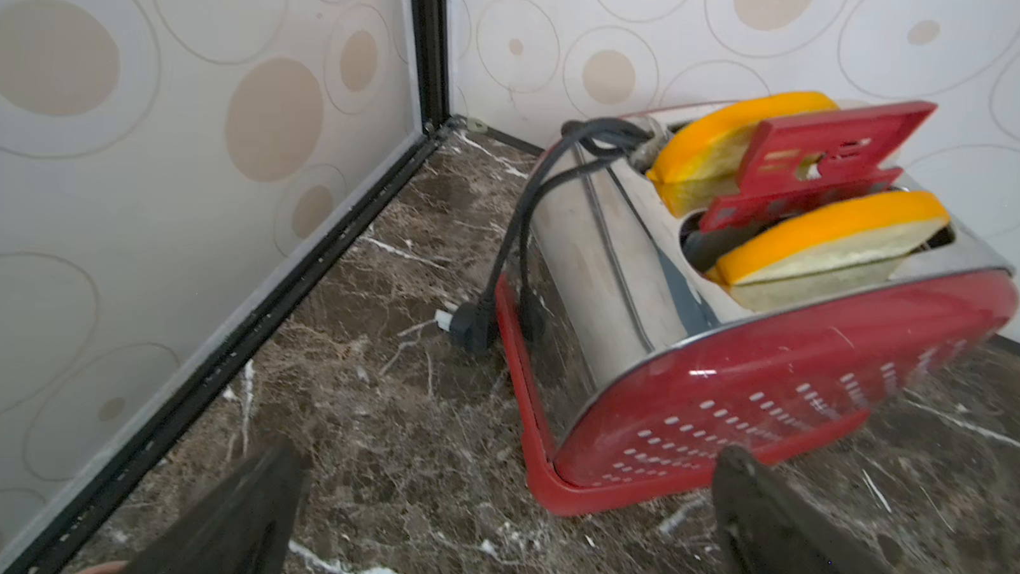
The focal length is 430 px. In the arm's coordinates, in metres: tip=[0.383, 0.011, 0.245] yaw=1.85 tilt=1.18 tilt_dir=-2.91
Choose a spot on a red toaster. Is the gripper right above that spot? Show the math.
Red toaster: pixel (658, 370)
Where the gripper would land: (461, 569)
Offset right in the image ≈ 0.074 m
Offset up in the image ≈ 0.051 m
Image right, in the arm's axes = (cos(yaw), sin(yaw)) = (cos(1.85), sin(1.85)) = (-0.276, 0.961)
Image up, in the arm's axes = (-sin(yaw), cos(yaw)) = (-0.961, -0.276)
Move = offset right * image right + offset up * image up = 0.074 * (-0.276, 0.961) + 0.051 * (-0.961, -0.276) = (-0.069, 0.057) m
Goal = tip + move = (0.383, 0.011) + (-0.069, 0.057) = (0.314, 0.068) m
Length of the move = sqrt((-0.069)^2 + 0.057^2) = 0.089 m
Lined up (within 0.02 m)? 0.089 >= 0.02, so no
